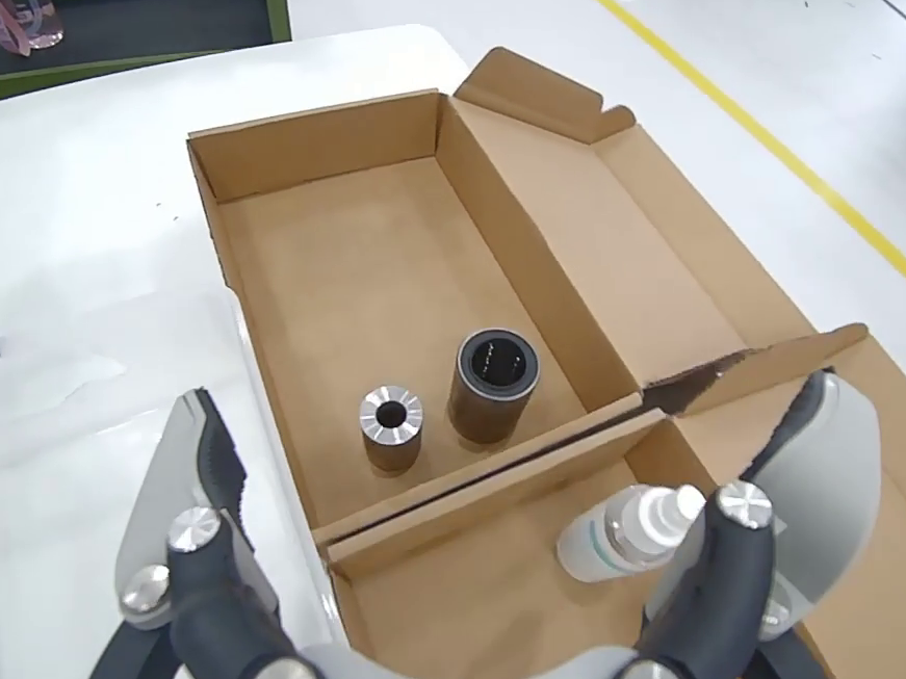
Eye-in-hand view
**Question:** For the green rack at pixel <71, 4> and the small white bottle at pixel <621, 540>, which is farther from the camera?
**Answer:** the green rack

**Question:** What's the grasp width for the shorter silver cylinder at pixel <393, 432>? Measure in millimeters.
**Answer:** approximately 35 millimeters

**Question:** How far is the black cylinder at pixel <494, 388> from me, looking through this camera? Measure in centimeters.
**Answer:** approximately 28.7 centimeters

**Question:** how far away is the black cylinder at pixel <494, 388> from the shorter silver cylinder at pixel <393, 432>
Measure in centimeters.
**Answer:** approximately 6.4 centimeters

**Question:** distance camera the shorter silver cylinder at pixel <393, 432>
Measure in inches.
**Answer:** approximately 11.5 inches

